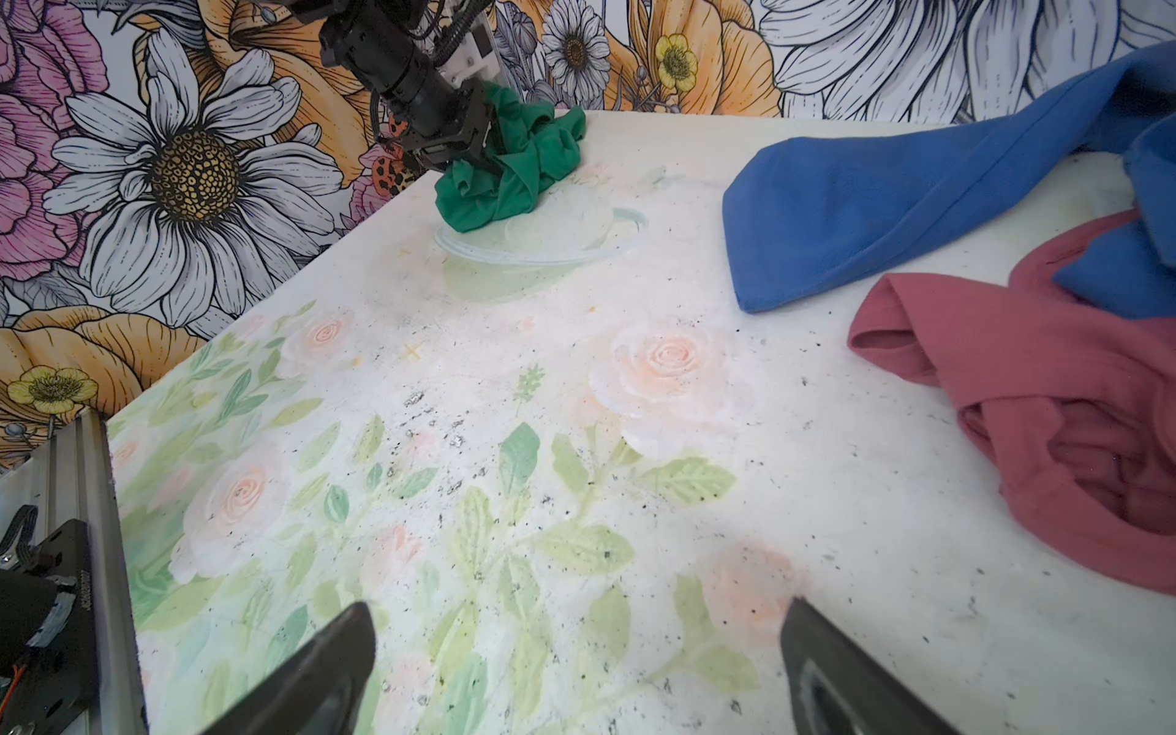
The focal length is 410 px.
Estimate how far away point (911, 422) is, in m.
0.23
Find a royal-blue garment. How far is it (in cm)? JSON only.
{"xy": [835, 207], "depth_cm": 31.4}
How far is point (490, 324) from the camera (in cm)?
38.2
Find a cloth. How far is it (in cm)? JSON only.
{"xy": [536, 154], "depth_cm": 47.1}
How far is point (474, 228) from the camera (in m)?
0.49
